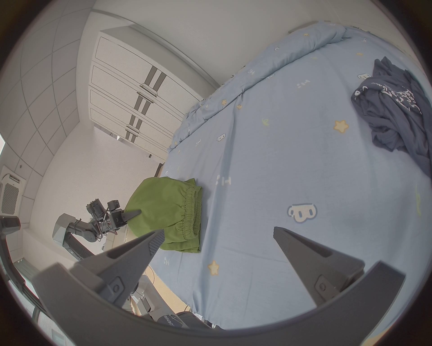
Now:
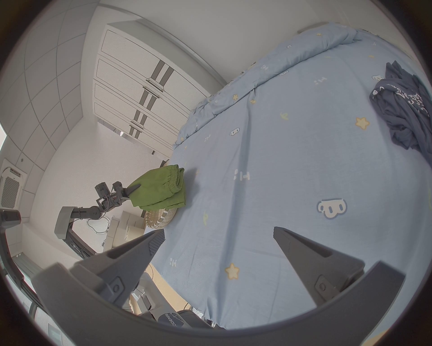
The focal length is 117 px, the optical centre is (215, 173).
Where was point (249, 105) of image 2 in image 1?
[236, 110]
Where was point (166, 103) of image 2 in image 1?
[160, 108]
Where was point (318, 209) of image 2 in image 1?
[288, 213]
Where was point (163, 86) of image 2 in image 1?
[156, 91]
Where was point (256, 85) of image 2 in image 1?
[243, 89]
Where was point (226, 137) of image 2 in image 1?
[213, 143]
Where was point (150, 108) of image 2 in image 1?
[145, 112]
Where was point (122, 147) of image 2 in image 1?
[119, 151]
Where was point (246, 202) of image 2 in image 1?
[226, 205]
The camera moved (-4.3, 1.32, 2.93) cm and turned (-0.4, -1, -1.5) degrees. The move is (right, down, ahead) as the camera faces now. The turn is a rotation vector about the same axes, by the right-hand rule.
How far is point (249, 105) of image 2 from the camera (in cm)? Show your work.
Match in image 1: (236, 110)
Lens distortion: too large to triangulate
Depth by eye ≈ 49.0 cm
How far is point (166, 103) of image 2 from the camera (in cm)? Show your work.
Match in image 1: (160, 108)
Lens distortion: too large to triangulate
Depth by eye ≈ 123.7 cm
